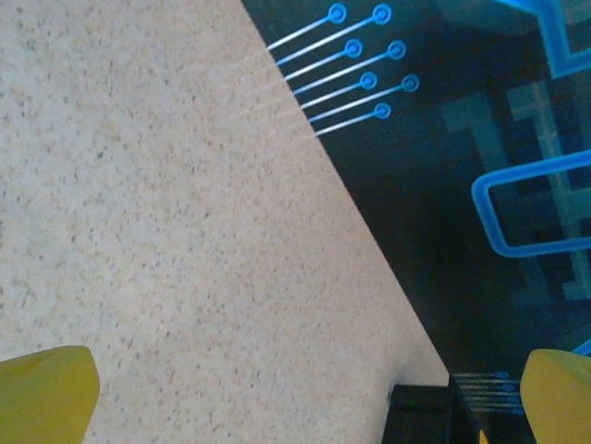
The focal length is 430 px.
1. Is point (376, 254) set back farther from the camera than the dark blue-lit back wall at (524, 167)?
yep
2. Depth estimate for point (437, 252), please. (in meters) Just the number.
0.570
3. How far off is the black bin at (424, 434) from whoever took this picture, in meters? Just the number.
0.494
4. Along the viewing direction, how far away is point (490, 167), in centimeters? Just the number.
46.3
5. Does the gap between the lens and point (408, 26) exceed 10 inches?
yep
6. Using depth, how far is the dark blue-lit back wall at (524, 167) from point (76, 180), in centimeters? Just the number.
42.2
